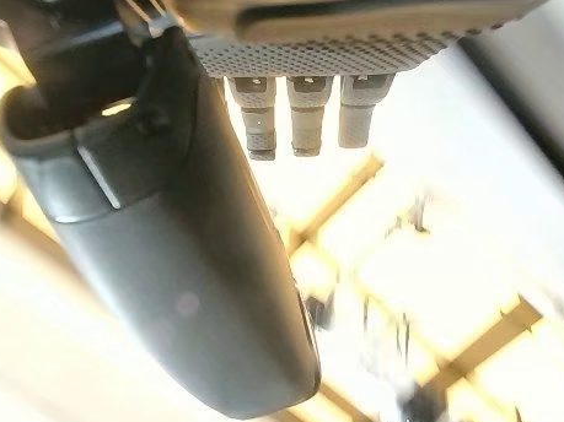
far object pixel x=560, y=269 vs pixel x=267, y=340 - Pixel x=560, y=269.
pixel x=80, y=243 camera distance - 2 inches.
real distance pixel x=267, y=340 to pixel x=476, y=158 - 10 inches.
